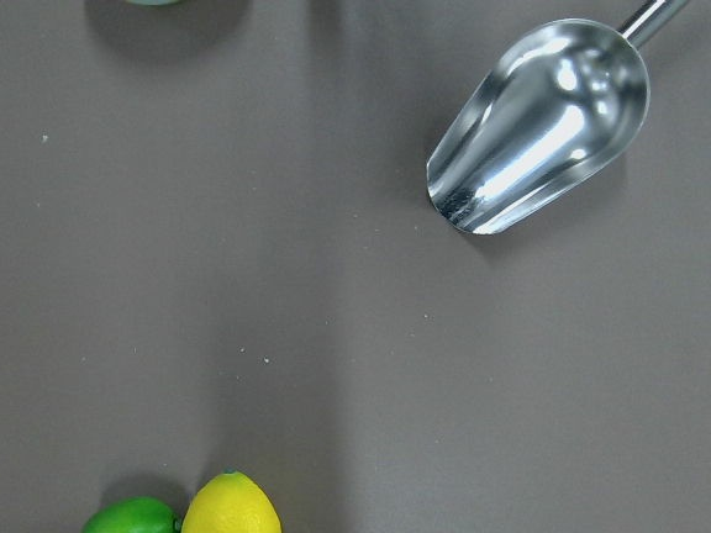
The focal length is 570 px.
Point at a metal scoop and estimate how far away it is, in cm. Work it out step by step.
Pixel: (558, 107)
Edge pixels: (508, 50), (615, 157)
Apparent size = √((615 − 508)² + (157 − 50)²) = 151 px
Actual size ≈ 9.8 cm
Depth = focal length × actual size / apparent size = 570 × 9.8 / 151 = 37.0 cm
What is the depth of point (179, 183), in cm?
43.3
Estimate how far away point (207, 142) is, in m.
0.43
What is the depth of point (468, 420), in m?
0.40
